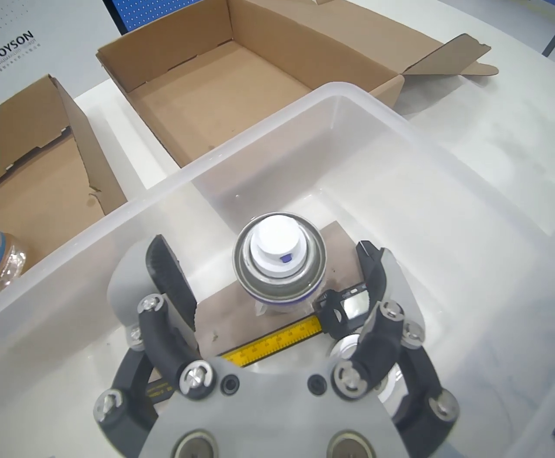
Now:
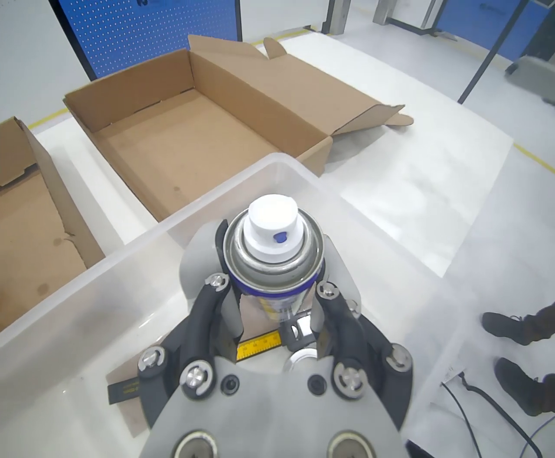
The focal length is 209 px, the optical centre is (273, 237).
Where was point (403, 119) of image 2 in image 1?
[486, 68]
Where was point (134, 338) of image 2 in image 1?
hidden
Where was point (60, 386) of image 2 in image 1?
[86, 350]
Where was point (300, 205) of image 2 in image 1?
[362, 159]
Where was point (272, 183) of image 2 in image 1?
[327, 129]
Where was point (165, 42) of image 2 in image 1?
hidden
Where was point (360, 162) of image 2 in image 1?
[432, 117]
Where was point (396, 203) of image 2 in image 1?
[480, 169]
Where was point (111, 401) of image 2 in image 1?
hidden
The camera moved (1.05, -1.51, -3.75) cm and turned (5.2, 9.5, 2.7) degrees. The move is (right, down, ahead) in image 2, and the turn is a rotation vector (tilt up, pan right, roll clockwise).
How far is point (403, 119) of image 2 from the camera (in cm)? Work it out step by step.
Same point in image 1: (486, 68)
Lens distortion: too large to triangulate
Depth by eye: about 37.8 cm
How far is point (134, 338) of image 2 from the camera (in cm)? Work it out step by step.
Same point in image 1: hidden, so can't triangulate
Depth by eye: about 19.5 cm
